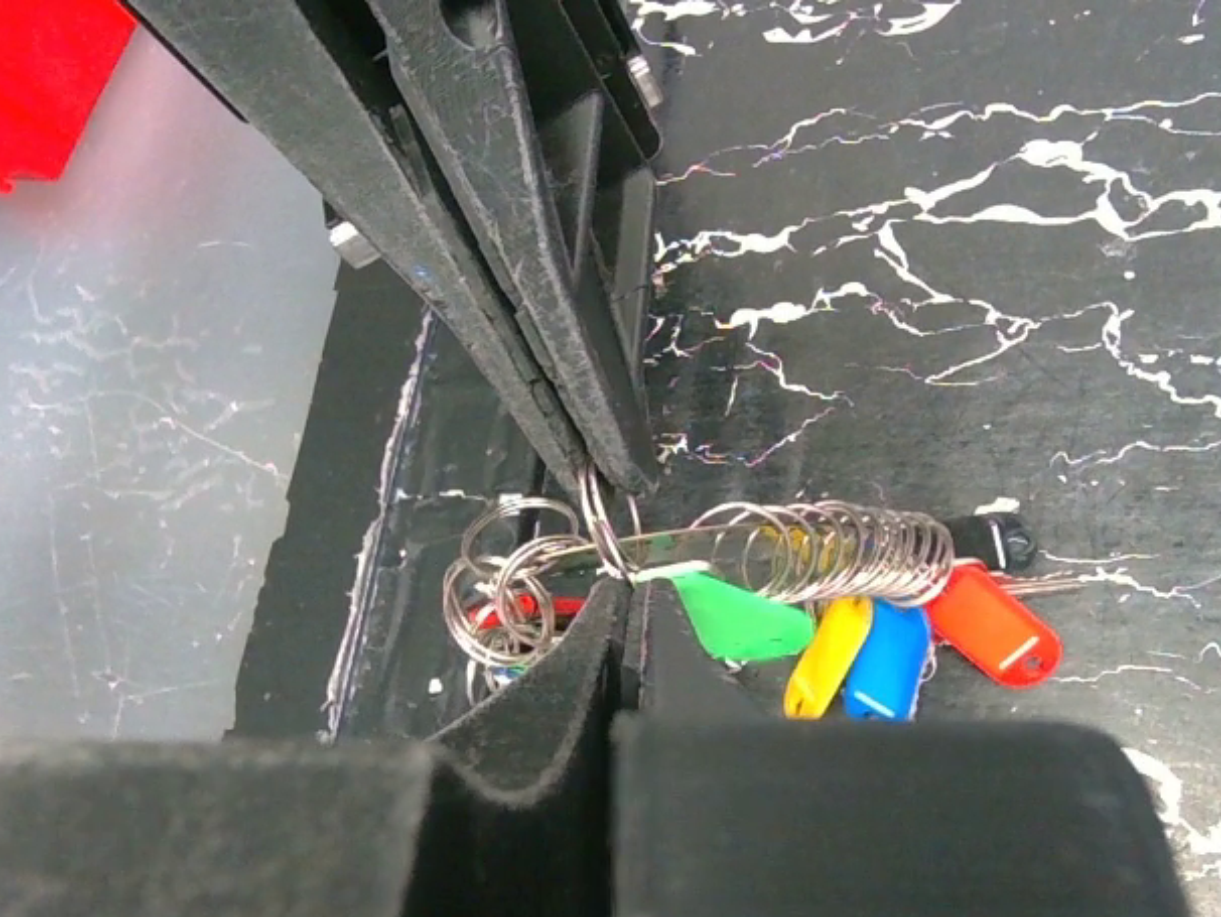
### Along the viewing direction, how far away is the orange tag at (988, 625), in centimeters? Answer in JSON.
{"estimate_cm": 24.3}

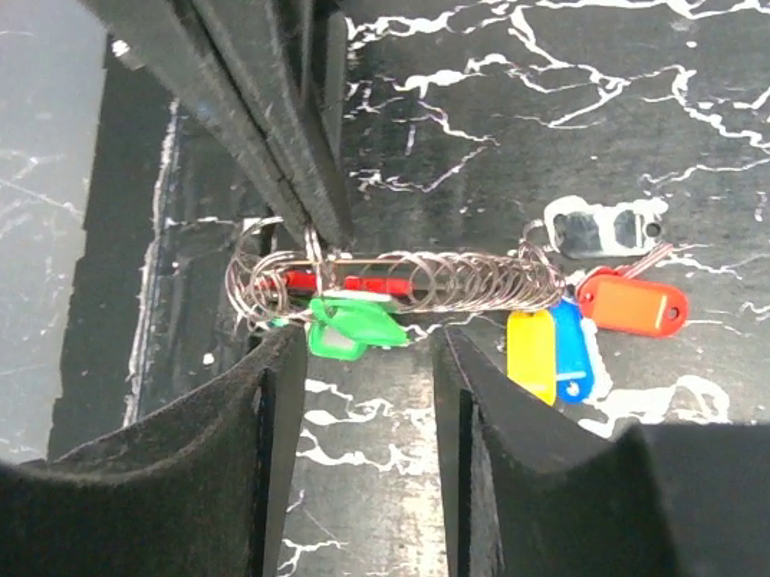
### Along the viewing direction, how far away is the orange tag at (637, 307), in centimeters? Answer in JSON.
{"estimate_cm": 25.1}

